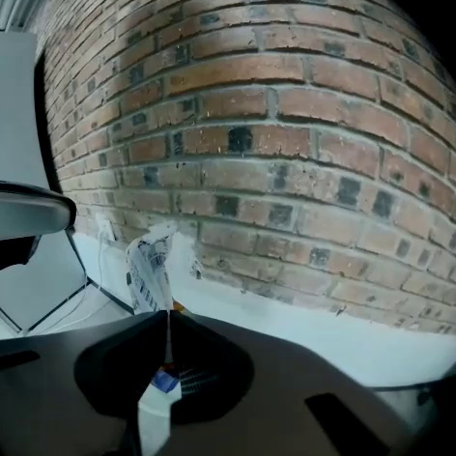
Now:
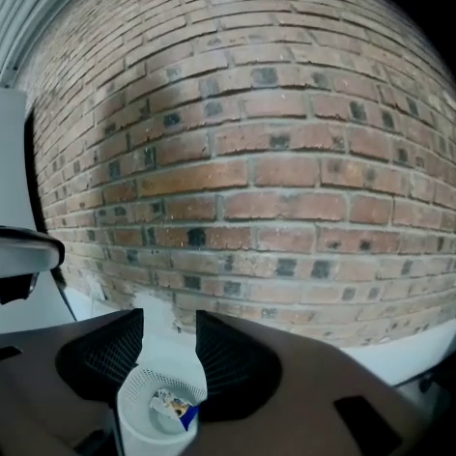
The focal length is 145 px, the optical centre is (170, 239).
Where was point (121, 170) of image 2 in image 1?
[144, 72]
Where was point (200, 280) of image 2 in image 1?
[238, 202]
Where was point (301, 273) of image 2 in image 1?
[364, 204]
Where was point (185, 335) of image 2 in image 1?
[204, 282]
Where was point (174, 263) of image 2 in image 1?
[205, 177]
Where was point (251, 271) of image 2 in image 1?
[308, 191]
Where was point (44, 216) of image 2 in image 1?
[54, 155]
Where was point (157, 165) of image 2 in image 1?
[192, 59]
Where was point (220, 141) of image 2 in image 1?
[269, 38]
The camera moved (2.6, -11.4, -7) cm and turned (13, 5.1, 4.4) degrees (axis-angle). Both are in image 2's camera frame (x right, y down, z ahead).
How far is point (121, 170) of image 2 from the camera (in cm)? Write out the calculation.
Same point in image 1: (144, 72)
Lens distortion: too large to triangulate
Estimated depth ≈ 33.3 cm
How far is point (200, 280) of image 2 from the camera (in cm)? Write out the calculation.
Same point in image 1: (238, 202)
Lens distortion: too large to triangulate
Estimated depth ≈ 33.2 cm
